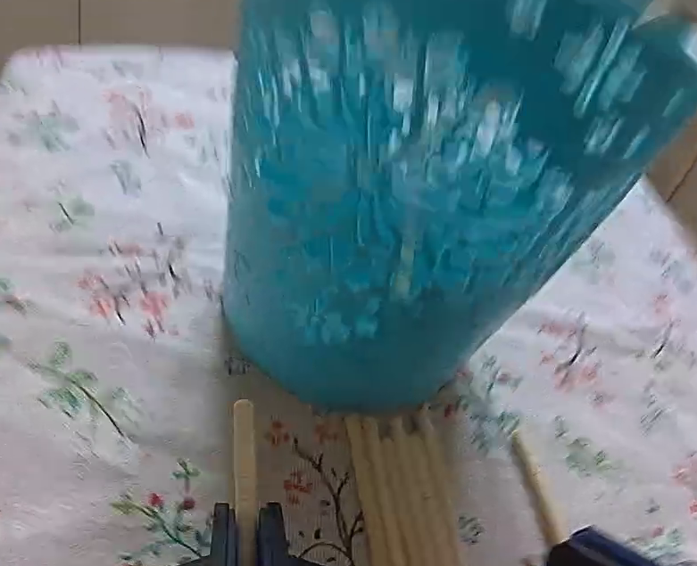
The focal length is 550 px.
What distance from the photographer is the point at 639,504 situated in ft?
0.687

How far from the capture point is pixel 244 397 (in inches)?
7.35

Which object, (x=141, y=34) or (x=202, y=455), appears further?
(x=141, y=34)

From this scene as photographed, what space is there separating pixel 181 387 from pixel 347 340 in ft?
0.204

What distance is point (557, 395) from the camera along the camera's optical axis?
0.774 ft

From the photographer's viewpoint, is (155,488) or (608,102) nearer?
(608,102)

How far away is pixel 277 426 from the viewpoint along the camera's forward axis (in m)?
0.183

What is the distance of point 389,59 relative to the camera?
10.1 centimetres

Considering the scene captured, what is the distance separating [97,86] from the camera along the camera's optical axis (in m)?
0.292

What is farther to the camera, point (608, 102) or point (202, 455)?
point (202, 455)

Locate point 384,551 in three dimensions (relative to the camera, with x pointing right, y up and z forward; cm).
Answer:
(1.4, -8.5, 16.1)

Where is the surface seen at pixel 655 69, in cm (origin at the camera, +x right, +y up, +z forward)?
(6.1, 4.3, 9.0)

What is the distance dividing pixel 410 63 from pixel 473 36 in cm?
1.4

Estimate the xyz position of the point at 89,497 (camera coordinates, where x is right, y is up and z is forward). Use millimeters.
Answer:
(-77, -64, 143)

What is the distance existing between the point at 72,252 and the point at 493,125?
17.5 cm

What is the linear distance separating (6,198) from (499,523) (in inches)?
9.81

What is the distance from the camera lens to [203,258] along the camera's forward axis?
224 millimetres

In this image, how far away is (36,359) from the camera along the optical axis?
168mm

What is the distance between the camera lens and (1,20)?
861mm

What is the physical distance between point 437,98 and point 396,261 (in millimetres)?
46

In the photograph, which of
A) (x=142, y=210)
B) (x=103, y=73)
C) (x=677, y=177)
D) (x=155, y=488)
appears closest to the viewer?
(x=155, y=488)

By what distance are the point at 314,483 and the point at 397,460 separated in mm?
33

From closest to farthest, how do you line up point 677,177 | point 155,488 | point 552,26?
1. point 552,26
2. point 155,488
3. point 677,177
